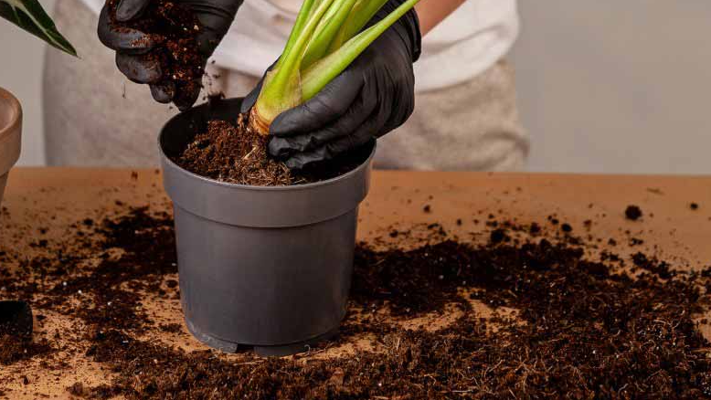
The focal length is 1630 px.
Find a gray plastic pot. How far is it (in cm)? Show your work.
Position in the image: (260, 249)
Edges: (181, 114), (316, 341)
Span in pixels = √((316 − 181)² + (341 − 114)²) = 264 px
Physical span ≈ 16.5 cm
Distance = focal length × physical span ÷ span in pixels = 1630 × 16.5 ÷ 264 = 101.9 cm
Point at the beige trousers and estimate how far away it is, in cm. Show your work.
Position in the image: (132, 118)
Edges: (47, 96), (527, 139)
Span in pixels = √((527 − 47)² + (139 − 96)²) = 482 px
Physical span ≈ 42.3 cm
Distance = focal length × physical span ÷ span in pixels = 1630 × 42.3 ÷ 482 = 143.0 cm
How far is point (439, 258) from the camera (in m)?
1.154
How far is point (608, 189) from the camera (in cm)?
127.8
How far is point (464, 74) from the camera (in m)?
1.416
